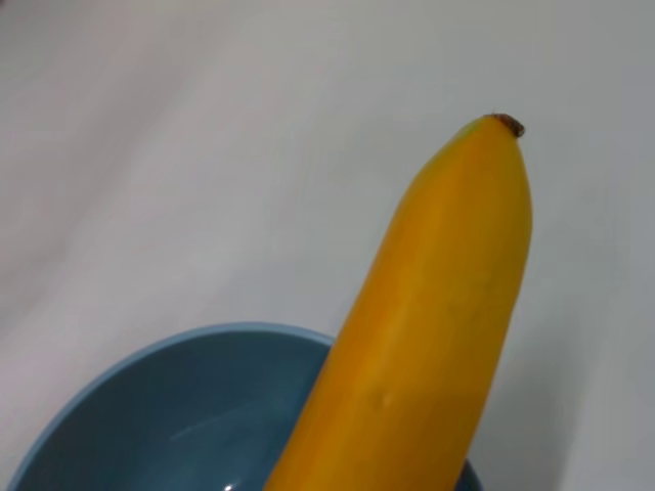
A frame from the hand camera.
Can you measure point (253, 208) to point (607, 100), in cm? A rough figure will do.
18 centimetres
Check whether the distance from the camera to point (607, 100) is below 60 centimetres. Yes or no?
Yes
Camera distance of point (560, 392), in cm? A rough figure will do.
24 centimetres
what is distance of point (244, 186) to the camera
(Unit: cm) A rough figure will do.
33 centimetres
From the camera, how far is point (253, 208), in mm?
321 millimetres
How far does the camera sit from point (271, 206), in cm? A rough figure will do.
32 centimetres
